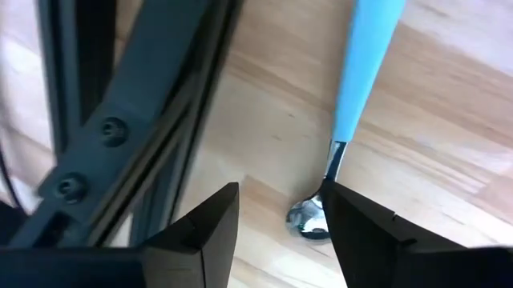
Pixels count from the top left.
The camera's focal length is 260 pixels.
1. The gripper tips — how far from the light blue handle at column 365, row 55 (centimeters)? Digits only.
6.0
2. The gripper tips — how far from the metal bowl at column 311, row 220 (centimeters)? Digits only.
2.9
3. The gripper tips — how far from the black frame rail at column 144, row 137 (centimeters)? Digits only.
5.9
